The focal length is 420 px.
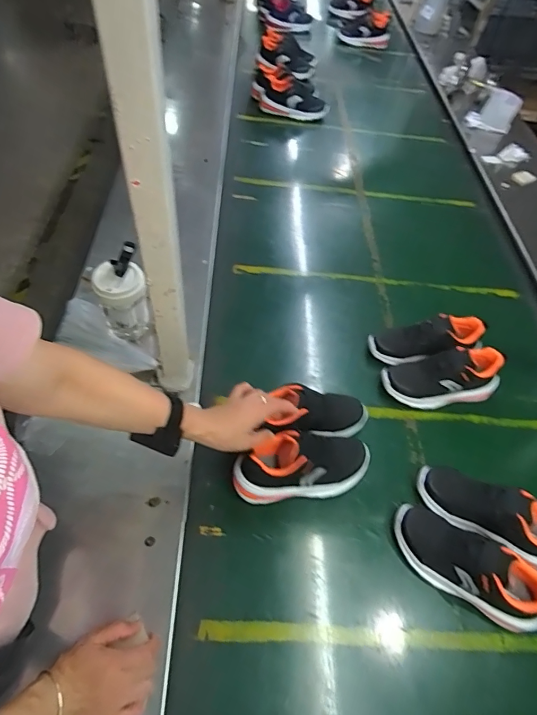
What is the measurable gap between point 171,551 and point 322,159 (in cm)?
127.2

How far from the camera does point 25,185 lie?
2.330 metres

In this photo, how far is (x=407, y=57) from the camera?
1850 mm

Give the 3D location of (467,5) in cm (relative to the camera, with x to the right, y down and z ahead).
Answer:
(95.8, -169.7, 202.5)

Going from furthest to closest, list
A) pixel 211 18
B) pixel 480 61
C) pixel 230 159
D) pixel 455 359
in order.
pixel 211 18 > pixel 480 61 > pixel 230 159 > pixel 455 359

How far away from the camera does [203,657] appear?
555 mm

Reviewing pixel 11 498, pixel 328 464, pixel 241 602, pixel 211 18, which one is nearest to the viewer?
pixel 11 498

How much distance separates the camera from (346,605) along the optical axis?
24.25 inches

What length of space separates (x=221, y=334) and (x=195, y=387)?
154mm

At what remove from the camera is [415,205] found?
3.970 feet

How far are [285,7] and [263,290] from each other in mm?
1690

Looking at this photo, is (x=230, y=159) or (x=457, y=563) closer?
(x=457, y=563)

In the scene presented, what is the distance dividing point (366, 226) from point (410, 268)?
6.56 inches

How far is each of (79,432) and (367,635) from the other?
1.765 ft

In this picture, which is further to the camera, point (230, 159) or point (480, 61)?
point (480, 61)

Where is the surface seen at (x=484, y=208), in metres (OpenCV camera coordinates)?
(0.637, -0.442, 1.252)

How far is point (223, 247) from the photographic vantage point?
1025 millimetres

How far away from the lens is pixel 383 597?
0.623 metres

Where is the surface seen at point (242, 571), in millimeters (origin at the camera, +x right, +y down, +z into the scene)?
(-38, 314, 622)

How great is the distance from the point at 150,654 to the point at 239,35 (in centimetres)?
226.0

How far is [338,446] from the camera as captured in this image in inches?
27.66

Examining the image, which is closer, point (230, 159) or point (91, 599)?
point (91, 599)

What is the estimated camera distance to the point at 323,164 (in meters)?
1.412
